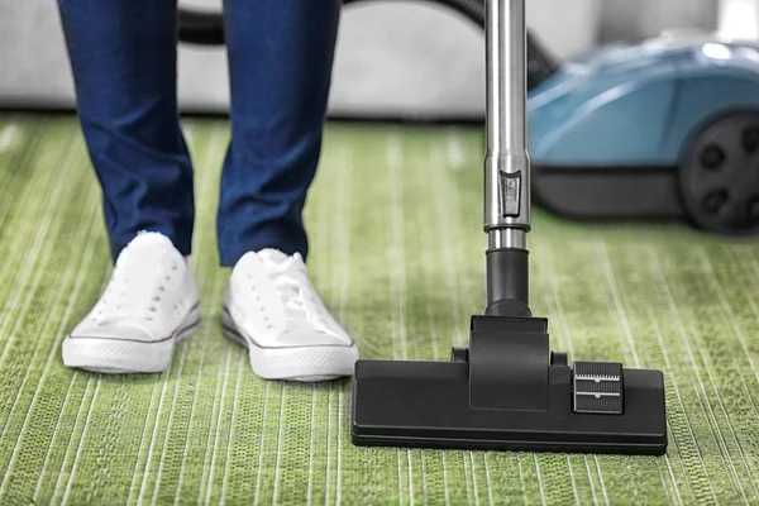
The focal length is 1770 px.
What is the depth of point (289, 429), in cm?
156.8
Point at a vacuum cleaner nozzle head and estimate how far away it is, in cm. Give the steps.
Pixel: (509, 397)
Opposite edges: (354, 392), (663, 402)
Size in the image = √((663 - 354)² + (402 - 392)²) = 309 px
Real size ≈ 26.5 cm
Depth = focal length × real size / size in the image = 1770 × 26.5 / 309 = 151.8 cm
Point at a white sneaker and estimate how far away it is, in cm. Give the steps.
Pixel: (138, 311)
Opposite edges: (94, 371), (180, 253)
Size in the image = √((180 - 94)² + (371 - 253)²) = 146 px
Real size ≈ 13.7 cm
Depth = focal length × real size / size in the image = 1770 × 13.7 / 146 = 166.1 cm
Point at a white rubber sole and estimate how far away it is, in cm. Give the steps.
Pixel: (294, 358)
Opposite edges: (224, 334), (352, 371)
Size in the image = √((352 - 224)² + (371 - 334)²) = 133 px
Real size ≈ 12.2 cm
Depth = focal length × real size / size in the image = 1770 × 12.2 / 133 = 162.4 cm
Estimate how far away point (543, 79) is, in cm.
210.3
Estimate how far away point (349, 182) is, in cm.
221.9
